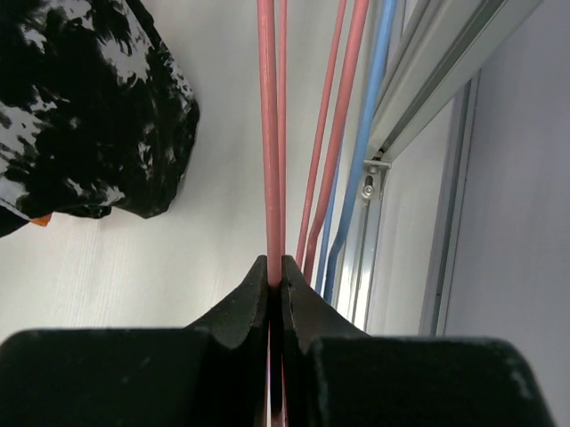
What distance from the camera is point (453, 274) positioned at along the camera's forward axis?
0.471m

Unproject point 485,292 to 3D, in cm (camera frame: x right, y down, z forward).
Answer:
(22.3, 8.4, 38.4)

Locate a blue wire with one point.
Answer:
(361, 133)

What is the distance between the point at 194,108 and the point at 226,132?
5.4cm

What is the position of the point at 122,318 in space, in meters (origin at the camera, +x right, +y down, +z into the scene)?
(-0.222, 0.139, 0.473)

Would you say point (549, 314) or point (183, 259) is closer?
point (549, 314)

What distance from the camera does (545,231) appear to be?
11.83 inches

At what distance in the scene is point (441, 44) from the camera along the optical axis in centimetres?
17.6

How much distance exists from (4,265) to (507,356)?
622 millimetres

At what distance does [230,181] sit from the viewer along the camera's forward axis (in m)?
0.482

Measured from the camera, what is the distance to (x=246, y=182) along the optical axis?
0.481 m

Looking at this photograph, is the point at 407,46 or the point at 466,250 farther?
the point at 466,250

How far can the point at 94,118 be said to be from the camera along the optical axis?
0.842 feet

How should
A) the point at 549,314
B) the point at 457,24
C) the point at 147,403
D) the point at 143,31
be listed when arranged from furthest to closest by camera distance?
1. the point at 143,31
2. the point at 549,314
3. the point at 457,24
4. the point at 147,403

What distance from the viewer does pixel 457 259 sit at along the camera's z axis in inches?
18.51

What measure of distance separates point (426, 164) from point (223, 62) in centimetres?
31.9

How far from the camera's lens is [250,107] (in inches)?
19.33

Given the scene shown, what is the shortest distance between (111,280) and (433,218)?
44.5 cm
